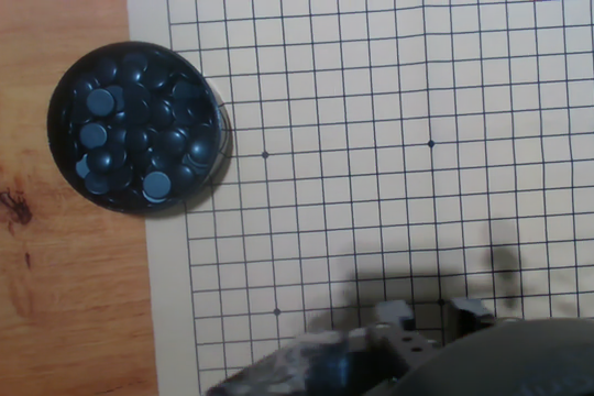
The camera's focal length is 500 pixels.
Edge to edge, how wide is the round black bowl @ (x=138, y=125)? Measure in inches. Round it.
about 5 inches
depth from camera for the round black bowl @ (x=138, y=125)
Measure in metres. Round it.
about 0.39 metres
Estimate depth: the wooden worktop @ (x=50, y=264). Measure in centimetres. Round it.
about 43 centimetres
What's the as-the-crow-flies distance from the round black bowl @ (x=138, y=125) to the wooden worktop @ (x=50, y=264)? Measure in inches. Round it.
about 6 inches
